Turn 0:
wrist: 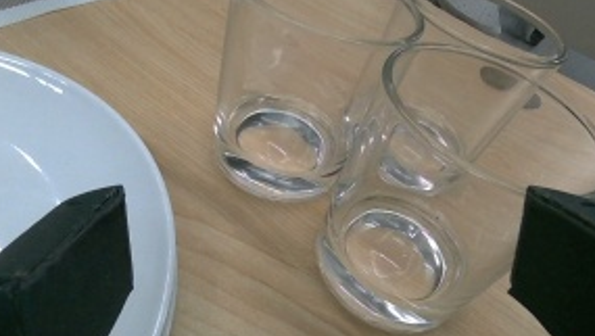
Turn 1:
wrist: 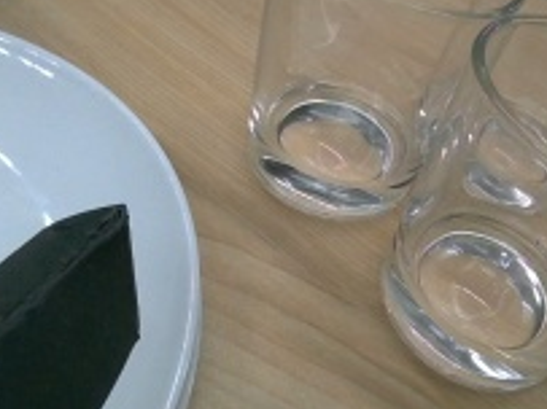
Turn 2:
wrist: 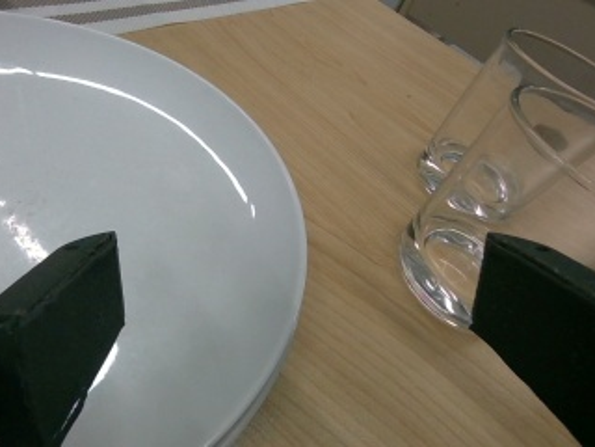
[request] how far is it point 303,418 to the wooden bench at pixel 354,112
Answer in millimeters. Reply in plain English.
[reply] The distance separating point 303,418 and the wooden bench at pixel 354,112 is roughly 203 millimetres.
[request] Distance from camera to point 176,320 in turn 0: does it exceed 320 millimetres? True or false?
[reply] false
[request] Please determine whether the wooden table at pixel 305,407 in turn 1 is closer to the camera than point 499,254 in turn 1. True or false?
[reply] false
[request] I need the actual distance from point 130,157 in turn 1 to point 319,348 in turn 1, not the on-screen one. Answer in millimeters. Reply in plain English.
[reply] Straight-line distance, point 130,157 in turn 1 to point 319,348 in turn 1: 78 millimetres.
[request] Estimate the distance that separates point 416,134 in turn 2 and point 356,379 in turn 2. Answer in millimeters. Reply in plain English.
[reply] In the real scene, point 416,134 in turn 2 and point 356,379 in turn 2 are separated by 191 millimetres, point to point.
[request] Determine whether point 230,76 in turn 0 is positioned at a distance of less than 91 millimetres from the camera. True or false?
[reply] false
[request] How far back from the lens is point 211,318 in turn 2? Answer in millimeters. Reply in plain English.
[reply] Seen from the camera, point 211,318 in turn 2 lies at a depth of 135 millimetres.
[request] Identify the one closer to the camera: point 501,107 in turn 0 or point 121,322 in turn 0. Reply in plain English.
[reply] Of point 501,107 in turn 0 and point 121,322 in turn 0, nearest the camera position is point 121,322 in turn 0.
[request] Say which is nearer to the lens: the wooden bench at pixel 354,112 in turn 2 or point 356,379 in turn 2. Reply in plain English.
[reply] When the wooden bench at pixel 354,112 in turn 2 and point 356,379 in turn 2 are compared by distance to the camera, the closer is point 356,379 in turn 2.
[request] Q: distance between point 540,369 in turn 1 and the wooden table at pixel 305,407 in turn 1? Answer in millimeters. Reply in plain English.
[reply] Measured point to point, point 540,369 in turn 1 and the wooden table at pixel 305,407 in turn 1 are 67 millimetres apart.
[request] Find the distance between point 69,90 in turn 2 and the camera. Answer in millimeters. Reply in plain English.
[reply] Along the camera's viewing axis, point 69,90 in turn 2 is 176 millimetres out.
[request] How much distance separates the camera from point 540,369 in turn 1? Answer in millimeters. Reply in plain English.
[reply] Looking through the camera, point 540,369 in turn 1 is about 160 millimetres away.
